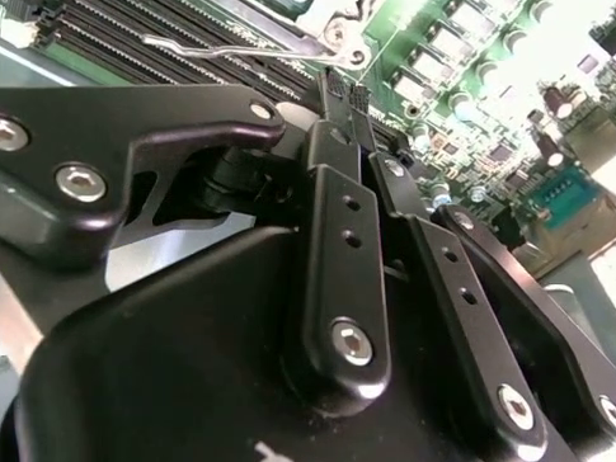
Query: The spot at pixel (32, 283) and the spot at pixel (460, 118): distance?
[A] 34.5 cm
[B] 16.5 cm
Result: B
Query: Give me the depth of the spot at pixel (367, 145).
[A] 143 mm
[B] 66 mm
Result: A
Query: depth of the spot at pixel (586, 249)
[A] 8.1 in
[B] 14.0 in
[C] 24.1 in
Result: A
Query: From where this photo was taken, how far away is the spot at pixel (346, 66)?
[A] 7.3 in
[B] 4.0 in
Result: A
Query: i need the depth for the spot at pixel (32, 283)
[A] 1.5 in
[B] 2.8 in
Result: B
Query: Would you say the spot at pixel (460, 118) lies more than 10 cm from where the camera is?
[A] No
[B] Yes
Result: B
